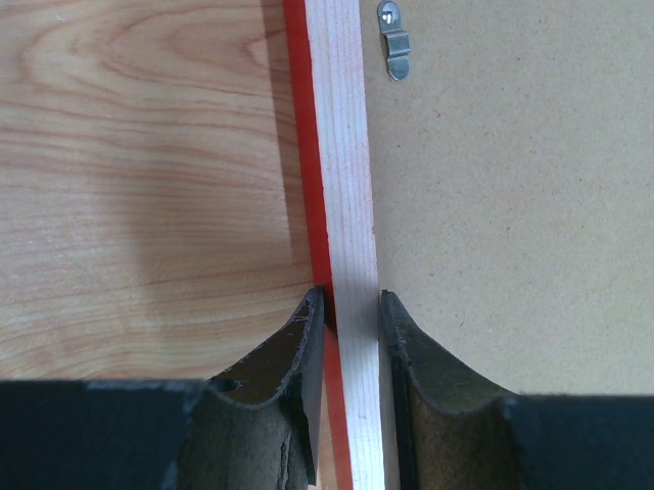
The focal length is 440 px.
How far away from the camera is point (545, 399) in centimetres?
3.3

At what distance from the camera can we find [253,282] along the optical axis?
148mm

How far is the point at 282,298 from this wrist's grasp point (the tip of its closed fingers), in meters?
0.024

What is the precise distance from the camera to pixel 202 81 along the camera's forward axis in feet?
0.423

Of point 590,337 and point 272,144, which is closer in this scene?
point 272,144

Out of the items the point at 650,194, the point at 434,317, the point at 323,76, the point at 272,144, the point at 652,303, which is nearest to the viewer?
the point at 323,76

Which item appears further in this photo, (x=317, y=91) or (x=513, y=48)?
(x=513, y=48)

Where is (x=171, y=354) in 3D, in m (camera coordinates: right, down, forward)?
(-0.050, 0.035, 0.144)

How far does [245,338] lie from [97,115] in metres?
0.080

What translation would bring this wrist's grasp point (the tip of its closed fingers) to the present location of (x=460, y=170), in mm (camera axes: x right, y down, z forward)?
(39, -46, 8)

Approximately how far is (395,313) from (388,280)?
4.1 centimetres

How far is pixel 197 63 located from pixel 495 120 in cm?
10.2

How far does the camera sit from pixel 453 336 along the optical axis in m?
0.176

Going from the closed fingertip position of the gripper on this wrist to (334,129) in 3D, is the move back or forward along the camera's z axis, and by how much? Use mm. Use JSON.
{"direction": "back", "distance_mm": 28}

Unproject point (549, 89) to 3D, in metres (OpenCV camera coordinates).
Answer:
(0.084, -0.059, 0.160)

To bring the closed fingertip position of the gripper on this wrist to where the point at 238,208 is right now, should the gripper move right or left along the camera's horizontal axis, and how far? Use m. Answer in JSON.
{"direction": "left", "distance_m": 0.037}

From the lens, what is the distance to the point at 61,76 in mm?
118

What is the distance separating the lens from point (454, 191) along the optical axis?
0.158 metres

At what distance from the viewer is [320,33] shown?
114 millimetres

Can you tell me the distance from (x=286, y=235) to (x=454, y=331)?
3.14 inches

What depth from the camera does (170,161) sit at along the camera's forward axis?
131 millimetres

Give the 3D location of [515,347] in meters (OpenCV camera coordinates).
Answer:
(0.083, 0.045, 0.189)

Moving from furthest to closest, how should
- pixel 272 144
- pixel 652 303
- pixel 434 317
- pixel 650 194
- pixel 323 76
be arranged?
pixel 652 303 → pixel 650 194 → pixel 434 317 → pixel 272 144 → pixel 323 76

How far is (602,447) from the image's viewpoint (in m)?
0.030

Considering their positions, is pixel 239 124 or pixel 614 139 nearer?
pixel 239 124

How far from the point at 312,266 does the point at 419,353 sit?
6.9 centimetres
